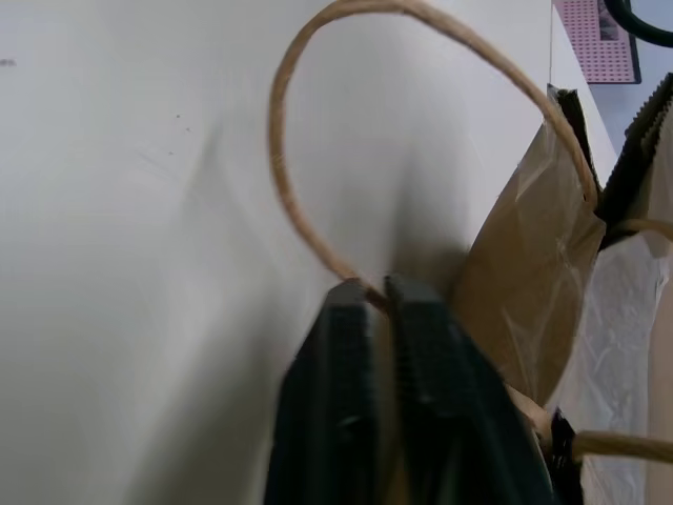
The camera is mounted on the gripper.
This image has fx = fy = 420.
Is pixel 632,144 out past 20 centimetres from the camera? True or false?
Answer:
False.
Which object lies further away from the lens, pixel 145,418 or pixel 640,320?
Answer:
pixel 640,320
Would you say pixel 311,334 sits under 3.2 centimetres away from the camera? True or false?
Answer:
False.
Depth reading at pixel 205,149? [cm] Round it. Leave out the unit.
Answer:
12
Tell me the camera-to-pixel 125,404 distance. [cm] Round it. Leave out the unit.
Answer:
10
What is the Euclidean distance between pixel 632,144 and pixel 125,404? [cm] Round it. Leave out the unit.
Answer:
16
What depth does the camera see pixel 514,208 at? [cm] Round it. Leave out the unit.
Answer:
16
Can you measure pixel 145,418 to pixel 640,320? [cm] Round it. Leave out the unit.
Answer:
14
